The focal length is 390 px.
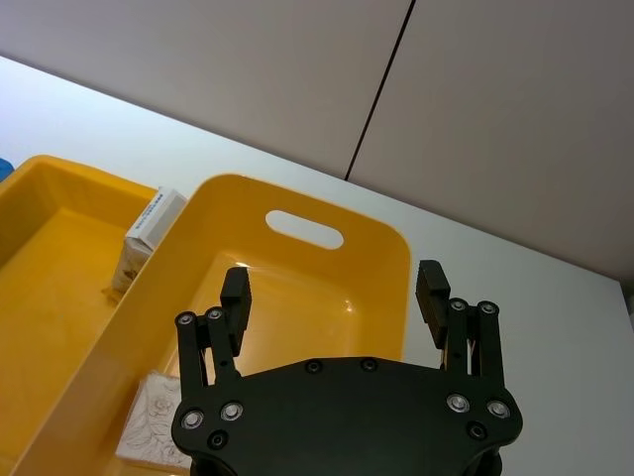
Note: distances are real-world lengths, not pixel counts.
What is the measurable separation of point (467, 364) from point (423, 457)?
0.050 m

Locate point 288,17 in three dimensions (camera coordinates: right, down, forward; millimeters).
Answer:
(-34, -248, 437)

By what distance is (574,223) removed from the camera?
1.803 feet

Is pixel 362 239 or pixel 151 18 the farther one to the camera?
pixel 151 18

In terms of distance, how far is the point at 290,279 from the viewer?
0.422 m

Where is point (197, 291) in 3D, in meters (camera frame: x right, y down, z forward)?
(-0.120, 0.054, 0.386)

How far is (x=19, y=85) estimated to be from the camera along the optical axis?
0.543 metres

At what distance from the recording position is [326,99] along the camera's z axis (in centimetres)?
51.0

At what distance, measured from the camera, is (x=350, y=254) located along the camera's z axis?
1.252 feet

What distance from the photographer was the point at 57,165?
0.373m

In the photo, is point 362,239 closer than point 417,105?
Yes

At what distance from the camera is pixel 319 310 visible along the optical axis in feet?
1.344

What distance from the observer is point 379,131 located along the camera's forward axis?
0.523 m

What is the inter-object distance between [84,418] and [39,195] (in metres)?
0.244

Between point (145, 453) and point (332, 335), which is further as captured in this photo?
point (332, 335)

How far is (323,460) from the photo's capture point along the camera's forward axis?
9.7 centimetres

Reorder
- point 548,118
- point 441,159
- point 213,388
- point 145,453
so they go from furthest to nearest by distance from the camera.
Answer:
point 441,159, point 548,118, point 145,453, point 213,388

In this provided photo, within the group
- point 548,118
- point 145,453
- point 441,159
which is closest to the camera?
point 145,453

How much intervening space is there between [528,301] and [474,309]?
0.411m

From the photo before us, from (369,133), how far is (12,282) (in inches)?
17.05

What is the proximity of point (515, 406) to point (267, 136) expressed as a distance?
20.62 inches

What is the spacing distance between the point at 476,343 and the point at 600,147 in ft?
1.454

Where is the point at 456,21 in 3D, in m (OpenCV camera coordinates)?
(0.139, -0.218, 0.391)
